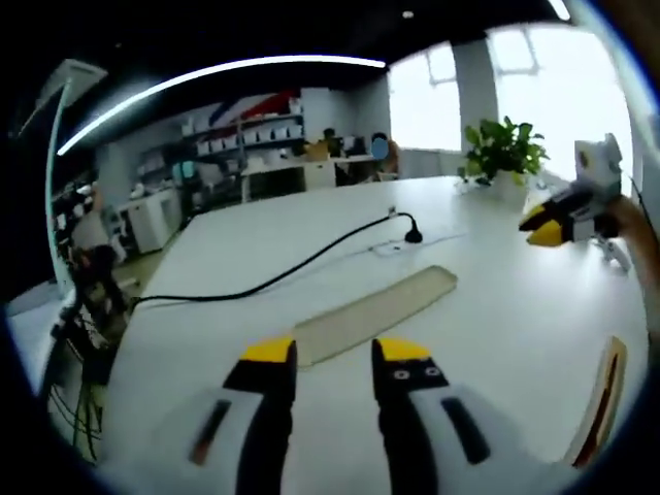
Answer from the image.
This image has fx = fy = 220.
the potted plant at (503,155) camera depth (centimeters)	60
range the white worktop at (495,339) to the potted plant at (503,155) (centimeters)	79
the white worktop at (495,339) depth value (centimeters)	17
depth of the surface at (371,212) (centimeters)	57
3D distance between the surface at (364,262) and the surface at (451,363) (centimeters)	21
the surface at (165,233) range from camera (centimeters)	240
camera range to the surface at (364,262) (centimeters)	34
